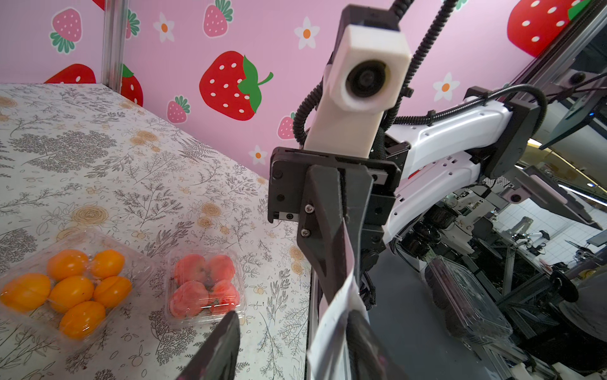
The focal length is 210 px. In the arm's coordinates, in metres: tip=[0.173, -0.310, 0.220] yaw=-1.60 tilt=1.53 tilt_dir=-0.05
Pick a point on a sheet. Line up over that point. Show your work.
Sheet: pixel (335, 325)
Where the gripper would land: below the picture
Gap right in the picture ~ 0.009 m
Gap up in the picture ~ -0.010 m, after correcting for the viewing angle (in raw pixels, the point is above the landing spot)
Picture right, in the arm's axes = (cos(yaw), sin(yaw)) = (cos(-1.60), sin(-1.60)) = (-0.029, -1.000)
Picture up, in the arm's axes = (-sin(yaw), cos(yaw)) = (1.000, -0.029)
Move = gap right * picture right + gap up * picture up = 0.009 * (-0.029, -1.000) + (-0.010) * (1.000, -0.029) = (-0.010, -0.009) m
New position = tip + move = (0.173, -0.310) + (-0.010, -0.009) = (0.163, -0.319) m
Length of the move = sqrt((-0.010)**2 + (-0.009)**2) = 0.013 m
Already lined up (within 0.02 m)? 0.013 < 0.02, so yes
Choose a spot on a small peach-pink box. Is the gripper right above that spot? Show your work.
Small peach-pink box: pixel (204, 285)
Where the gripper would land: below the picture
Gap right in the picture ~ -0.049 m
Gap up in the picture ~ 0.126 m
Picture right, in the arm's axes = (cos(yaw), sin(yaw)) = (cos(-1.60), sin(-1.60)) = (-0.029, -1.000)
Picture up, in the arm's axes = (-sin(yaw), cos(yaw)) = (1.000, -0.029)
Move = gap right * picture right + gap up * picture up = -0.049 * (-0.029, -1.000) + 0.126 * (1.000, -0.029) = (0.127, 0.045) m
New position = tip + move = (0.173, -0.310) + (0.127, 0.045) = (0.300, -0.265) m
Length of the move = sqrt(0.127**2 + 0.045**2) = 0.135 m
Lined up (within 0.02 m)? 0.135 >= 0.02, so no
